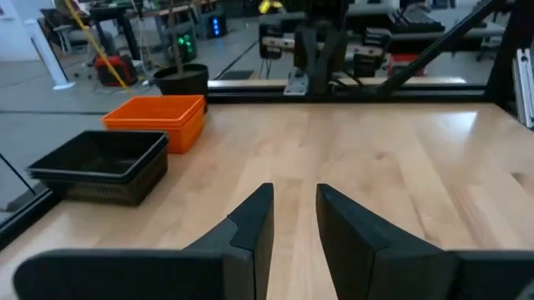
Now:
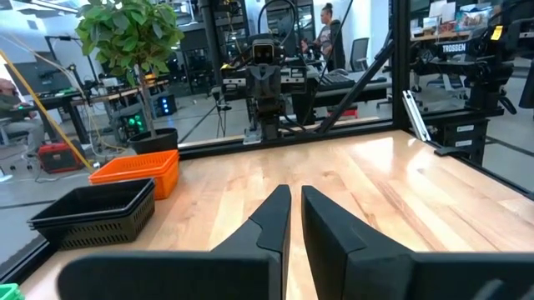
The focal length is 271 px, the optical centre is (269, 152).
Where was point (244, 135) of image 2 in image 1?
[287, 81]
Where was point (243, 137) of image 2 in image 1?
[285, 85]
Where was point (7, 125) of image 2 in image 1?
[70, 32]
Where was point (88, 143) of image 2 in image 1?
[139, 60]
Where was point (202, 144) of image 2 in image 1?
[238, 86]
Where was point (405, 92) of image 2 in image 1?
[522, 51]
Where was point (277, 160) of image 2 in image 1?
[321, 123]
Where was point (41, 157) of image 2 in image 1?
[97, 69]
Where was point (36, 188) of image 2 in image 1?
[94, 98]
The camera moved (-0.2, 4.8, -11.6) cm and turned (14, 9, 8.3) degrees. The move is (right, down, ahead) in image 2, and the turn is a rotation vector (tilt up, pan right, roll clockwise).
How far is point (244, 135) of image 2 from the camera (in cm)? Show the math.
Match in image 1: (287, 81)
Lens distortion: small
With the camera's turn undone = (287, 81) rotated by (-14, -9, -8.3) degrees = (239, 150)
Disparity in y = 150 - 135 = 15 px
Pixels from centre = 150 - 152 = -2 px
Depth = (focal length × move down - pixels from centre × move ahead) / disparity = (271 × 4.8 - (-2) × (-11.6)) / 15 = (1300.8 - 23.2) / 15 = 1277.6 / 15 = 85.2 cm
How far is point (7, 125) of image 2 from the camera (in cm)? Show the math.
Match in image 1: (70, 32)
Lens distortion: small
With the camera's turn undone = (70, 32) rotated by (-14, -9, -8.3) degrees = (0, 128)
Disparity in x = 0 - 7 = -7 px, too small to triangulate
Depth by eye ≈ 359.0 cm
